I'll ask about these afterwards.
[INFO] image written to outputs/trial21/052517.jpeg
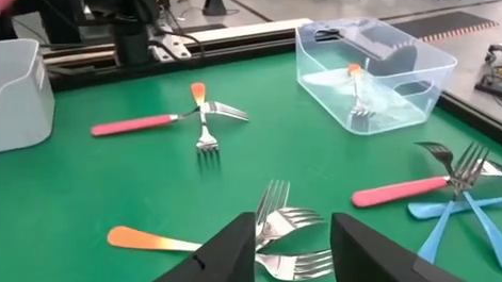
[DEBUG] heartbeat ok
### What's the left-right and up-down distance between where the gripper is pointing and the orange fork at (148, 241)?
Roughly 0.107 m left and 0.107 m down.

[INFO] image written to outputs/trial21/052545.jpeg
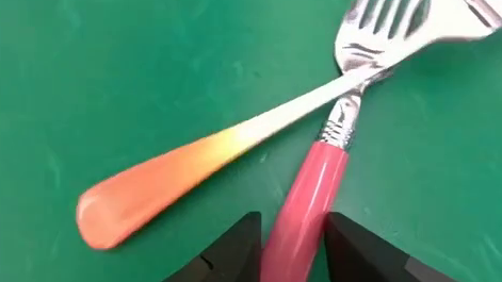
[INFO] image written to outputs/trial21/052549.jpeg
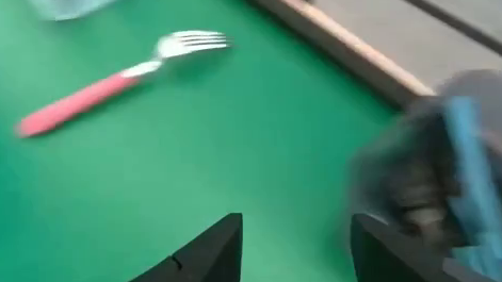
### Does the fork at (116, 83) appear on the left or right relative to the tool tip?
Left, as far as I can tell.

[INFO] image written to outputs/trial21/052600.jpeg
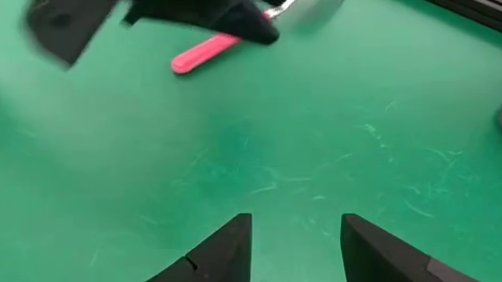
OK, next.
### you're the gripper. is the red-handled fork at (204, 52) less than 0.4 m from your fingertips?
yes

